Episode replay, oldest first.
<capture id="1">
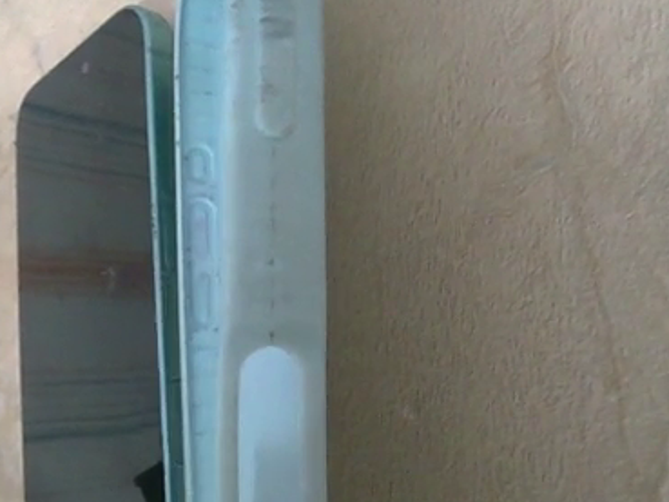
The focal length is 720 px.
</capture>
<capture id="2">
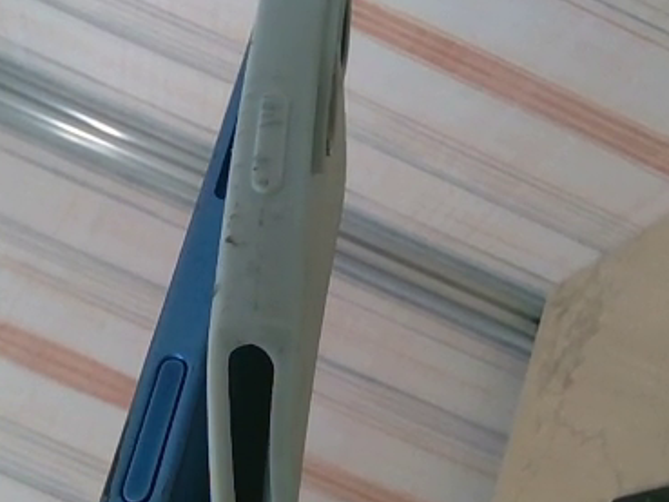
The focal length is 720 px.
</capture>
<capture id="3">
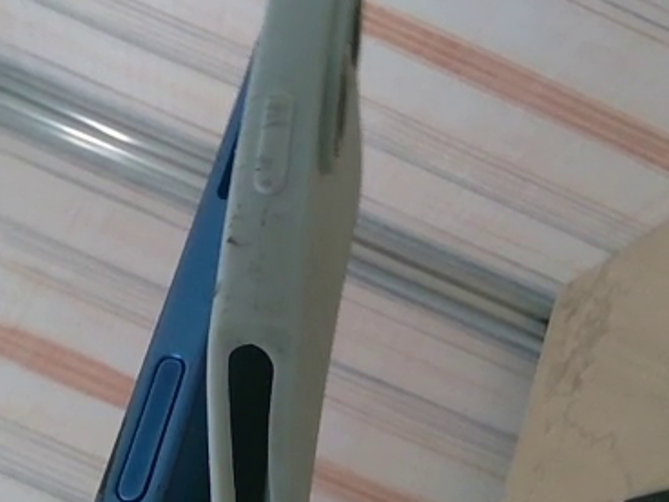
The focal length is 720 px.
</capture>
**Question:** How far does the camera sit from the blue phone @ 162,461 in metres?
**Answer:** 0.085

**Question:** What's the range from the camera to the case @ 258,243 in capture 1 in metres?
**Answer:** 0.070

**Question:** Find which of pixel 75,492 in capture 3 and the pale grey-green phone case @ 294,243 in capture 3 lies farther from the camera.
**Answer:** pixel 75,492 in capture 3

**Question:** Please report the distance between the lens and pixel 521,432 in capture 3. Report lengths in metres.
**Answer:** 0.715

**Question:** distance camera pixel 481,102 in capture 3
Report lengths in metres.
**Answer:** 0.593

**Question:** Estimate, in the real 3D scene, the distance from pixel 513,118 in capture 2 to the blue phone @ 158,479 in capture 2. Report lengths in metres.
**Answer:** 0.552

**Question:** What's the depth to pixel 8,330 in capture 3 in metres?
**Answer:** 0.703

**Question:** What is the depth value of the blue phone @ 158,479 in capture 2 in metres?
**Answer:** 0.084

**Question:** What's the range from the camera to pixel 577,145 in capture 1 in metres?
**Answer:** 0.101

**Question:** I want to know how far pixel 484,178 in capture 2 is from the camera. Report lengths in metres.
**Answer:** 0.670

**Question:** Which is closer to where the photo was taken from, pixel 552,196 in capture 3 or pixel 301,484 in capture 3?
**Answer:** pixel 301,484 in capture 3

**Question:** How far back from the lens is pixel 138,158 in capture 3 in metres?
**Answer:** 0.790

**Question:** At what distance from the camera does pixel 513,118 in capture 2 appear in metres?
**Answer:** 0.595

